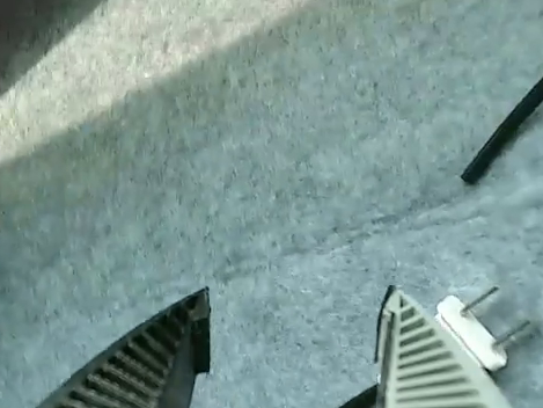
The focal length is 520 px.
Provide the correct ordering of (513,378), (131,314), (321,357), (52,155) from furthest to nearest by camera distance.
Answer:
(52,155)
(131,314)
(321,357)
(513,378)

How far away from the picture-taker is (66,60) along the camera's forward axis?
281 mm

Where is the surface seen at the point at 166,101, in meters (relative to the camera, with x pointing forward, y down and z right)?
(0.242, -0.048, -0.049)

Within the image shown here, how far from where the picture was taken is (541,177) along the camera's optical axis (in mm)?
163

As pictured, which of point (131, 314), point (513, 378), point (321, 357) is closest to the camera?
point (513, 378)

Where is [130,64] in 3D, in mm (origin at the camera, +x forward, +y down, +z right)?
(256, -69, -69)

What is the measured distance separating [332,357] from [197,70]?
0.14 meters

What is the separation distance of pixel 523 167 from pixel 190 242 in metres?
0.13

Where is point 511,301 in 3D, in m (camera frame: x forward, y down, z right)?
(0.164, 0.030, 0.073)

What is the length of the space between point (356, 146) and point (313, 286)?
2.14 inches

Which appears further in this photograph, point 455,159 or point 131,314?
point 131,314

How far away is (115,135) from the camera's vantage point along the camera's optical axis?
258 millimetres

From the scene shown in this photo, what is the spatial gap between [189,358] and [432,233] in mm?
100

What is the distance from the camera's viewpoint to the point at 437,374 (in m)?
0.10

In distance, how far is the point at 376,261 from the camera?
18.6 cm

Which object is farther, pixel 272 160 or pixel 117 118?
pixel 117 118

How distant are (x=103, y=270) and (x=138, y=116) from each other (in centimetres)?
7.9

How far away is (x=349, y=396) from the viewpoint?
0.620ft

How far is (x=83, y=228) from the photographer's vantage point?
267 millimetres

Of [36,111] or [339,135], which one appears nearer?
[339,135]

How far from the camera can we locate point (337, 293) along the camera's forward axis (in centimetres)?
19.3

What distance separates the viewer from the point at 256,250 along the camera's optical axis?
21.2 cm

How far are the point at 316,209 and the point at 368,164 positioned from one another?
2.6cm
